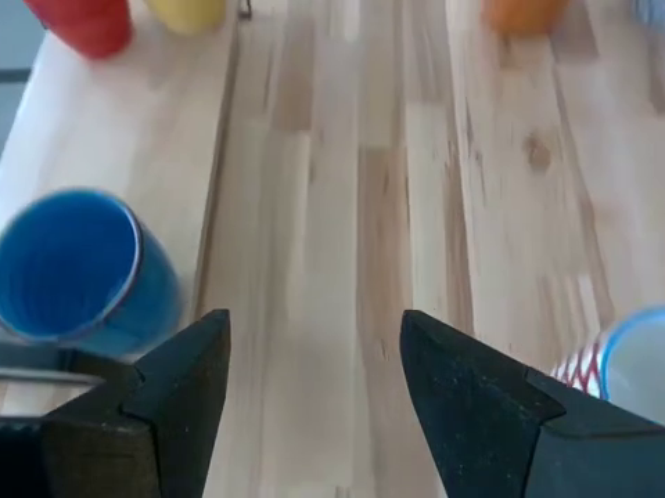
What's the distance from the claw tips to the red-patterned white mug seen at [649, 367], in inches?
The red-patterned white mug seen at [649, 367] is located 10.7 inches from the end effector's fingertips.

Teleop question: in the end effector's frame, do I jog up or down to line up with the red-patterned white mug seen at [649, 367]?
For pointing at the red-patterned white mug seen at [649, 367], the required vertical shift in the gripper frame is down.

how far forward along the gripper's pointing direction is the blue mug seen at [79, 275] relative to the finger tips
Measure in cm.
In the pointing direction, the distance still to close between the jaws and the blue mug seen at [79, 275] is 16.8 centimetres.

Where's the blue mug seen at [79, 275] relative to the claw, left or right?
Relative to the end effector, the blue mug seen at [79, 275] falls on the left.

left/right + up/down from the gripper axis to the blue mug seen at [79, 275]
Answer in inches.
The in-plane displacement from the gripper axis to the blue mug seen at [79, 275] amounts to 5.5 inches left and 2.2 inches down.

